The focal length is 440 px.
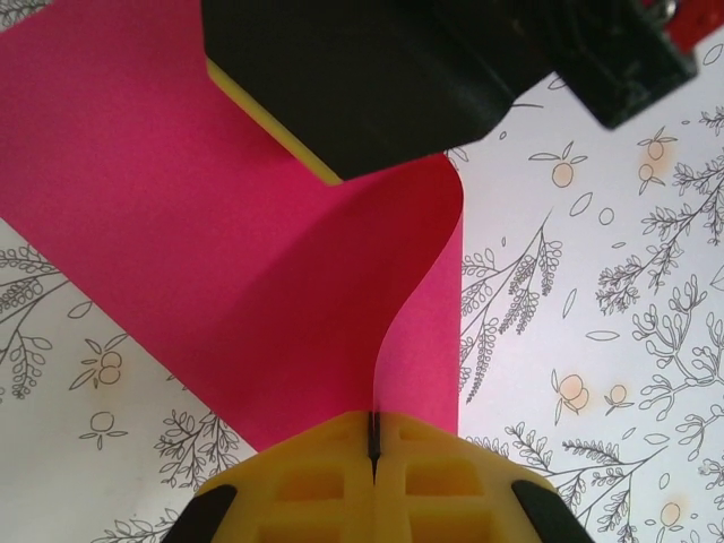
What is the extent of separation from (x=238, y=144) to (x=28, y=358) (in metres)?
0.078

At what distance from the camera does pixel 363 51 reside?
0.068m

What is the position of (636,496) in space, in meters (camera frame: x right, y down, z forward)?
(0.101, 0.083, 0.162)

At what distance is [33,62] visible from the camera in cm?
11.0

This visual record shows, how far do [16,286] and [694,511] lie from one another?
0.791 feet

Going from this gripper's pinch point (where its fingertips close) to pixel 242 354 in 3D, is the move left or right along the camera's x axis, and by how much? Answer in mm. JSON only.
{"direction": "left", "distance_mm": 37}

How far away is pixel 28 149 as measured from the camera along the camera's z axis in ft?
0.360

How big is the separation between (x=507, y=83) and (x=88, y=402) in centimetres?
12.5

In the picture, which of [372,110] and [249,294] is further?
[249,294]

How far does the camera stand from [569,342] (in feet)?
0.499

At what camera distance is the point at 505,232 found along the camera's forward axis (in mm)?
144

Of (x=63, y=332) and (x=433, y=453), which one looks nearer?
(x=433, y=453)

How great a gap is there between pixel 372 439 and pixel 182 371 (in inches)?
2.70

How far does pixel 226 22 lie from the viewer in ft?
0.251

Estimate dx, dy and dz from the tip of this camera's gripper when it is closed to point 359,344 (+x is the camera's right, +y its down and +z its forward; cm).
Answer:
(-0.4, -1.3, 3.7)

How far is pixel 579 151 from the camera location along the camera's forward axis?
0.491 feet

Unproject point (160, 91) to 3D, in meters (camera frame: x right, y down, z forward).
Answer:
(-0.055, -0.049, 0.117)

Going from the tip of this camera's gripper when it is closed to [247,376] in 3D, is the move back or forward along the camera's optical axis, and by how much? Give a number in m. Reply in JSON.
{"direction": "forward", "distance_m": 0.032}

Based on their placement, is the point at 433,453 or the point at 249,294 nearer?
the point at 433,453

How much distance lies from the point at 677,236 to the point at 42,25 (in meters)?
0.209

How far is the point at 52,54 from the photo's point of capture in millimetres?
111

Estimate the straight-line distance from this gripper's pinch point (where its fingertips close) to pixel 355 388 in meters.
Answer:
0.038

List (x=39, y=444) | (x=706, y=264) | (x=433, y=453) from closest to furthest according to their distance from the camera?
(x=433, y=453) < (x=39, y=444) < (x=706, y=264)

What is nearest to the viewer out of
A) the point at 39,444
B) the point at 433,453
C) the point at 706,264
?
the point at 433,453

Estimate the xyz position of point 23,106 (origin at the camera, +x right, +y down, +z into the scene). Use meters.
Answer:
(-0.086, -0.041, 0.109)

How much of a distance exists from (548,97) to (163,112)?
11.9cm

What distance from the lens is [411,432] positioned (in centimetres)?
8.0
